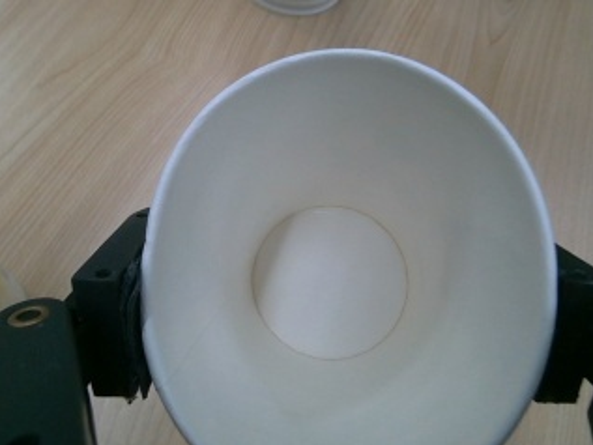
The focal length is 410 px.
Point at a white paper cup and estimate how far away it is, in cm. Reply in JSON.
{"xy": [347, 260], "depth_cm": 12.6}
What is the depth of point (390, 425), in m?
0.078
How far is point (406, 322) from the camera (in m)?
0.109
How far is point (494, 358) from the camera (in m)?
0.074
